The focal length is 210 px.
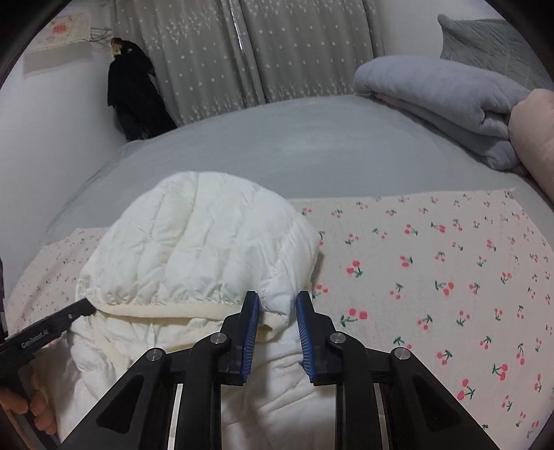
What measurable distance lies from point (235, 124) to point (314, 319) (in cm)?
69.8

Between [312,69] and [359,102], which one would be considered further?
[312,69]

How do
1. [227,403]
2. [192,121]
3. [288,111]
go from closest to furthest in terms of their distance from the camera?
[227,403] < [288,111] < [192,121]

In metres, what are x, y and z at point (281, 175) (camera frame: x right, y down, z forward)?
(0.004, -0.095, 0.288)

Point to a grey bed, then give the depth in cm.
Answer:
[312,145], 35.4 cm

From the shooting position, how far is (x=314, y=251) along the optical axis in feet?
0.46

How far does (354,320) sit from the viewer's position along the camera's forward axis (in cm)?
12.6

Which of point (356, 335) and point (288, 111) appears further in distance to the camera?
point (288, 111)

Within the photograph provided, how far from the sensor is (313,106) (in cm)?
65.1

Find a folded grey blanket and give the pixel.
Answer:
[443,93]

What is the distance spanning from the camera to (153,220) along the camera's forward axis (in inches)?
6.03

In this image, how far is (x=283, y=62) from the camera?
4.447ft

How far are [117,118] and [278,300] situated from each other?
2.38 m

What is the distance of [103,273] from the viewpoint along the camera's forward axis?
0.12m

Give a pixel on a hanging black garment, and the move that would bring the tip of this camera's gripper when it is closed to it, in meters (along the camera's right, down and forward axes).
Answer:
[132,90], offset (-1.304, -1.395, 1.052)

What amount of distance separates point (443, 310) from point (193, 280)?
166 millimetres

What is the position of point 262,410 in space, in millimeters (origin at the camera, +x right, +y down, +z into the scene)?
(-9, 90, 89)

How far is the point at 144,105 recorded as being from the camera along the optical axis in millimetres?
1344

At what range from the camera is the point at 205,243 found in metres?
0.13

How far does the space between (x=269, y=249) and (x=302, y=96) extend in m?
1.99
